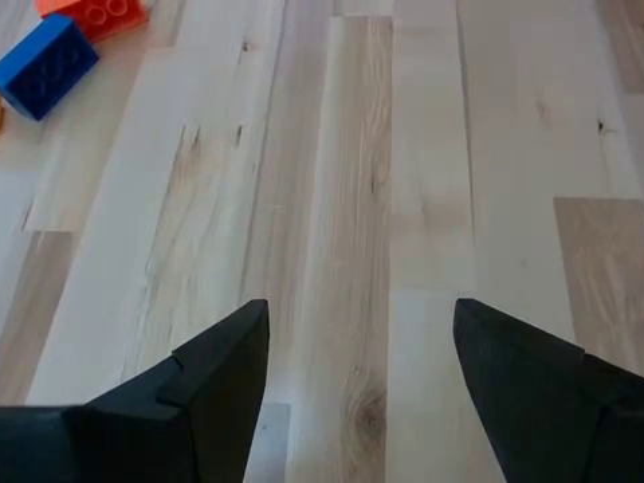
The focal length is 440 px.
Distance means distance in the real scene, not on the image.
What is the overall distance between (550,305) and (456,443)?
80 millimetres

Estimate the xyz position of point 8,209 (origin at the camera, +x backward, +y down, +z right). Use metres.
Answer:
(-0.259, -0.019, -0.189)

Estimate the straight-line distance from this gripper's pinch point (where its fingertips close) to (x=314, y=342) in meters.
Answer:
0.106

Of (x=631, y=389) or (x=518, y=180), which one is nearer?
(x=631, y=389)

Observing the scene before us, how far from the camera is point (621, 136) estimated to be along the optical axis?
0.814 ft

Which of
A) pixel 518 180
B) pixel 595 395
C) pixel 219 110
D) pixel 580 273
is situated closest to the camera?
pixel 595 395

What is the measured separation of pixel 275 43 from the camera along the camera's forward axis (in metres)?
0.303

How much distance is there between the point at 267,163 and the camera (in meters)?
0.259

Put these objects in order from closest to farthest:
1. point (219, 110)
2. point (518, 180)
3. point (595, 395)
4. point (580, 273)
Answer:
1. point (595, 395)
2. point (580, 273)
3. point (518, 180)
4. point (219, 110)

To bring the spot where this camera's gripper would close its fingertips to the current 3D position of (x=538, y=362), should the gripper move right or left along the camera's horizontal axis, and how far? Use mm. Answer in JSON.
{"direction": "right", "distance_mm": 26}

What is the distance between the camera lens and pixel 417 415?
7.59 inches

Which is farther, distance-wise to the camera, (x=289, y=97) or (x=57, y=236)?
(x=289, y=97)

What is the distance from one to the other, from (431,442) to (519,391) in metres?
0.127

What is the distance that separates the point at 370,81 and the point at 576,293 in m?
0.173

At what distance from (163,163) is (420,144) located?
156mm

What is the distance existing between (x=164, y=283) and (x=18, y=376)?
0.274ft

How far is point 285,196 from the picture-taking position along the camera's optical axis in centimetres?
24.8

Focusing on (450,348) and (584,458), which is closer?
(584,458)

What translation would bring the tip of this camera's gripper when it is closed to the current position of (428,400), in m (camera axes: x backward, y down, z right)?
(-0.086, 0.052, 0.038)

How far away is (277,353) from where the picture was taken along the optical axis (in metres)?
0.210

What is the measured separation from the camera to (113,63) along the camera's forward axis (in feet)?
1.005

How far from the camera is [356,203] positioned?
24.3 centimetres

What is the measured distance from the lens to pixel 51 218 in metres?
0.254

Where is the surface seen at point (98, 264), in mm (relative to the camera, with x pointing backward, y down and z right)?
(-238, 13, -123)

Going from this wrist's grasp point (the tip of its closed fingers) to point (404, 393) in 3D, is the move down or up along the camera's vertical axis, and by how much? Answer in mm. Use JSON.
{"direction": "down", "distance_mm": 49}

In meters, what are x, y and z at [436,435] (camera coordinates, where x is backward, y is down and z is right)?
(-0.189, 0.085, 0.050)

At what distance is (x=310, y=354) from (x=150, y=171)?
0.489 feet
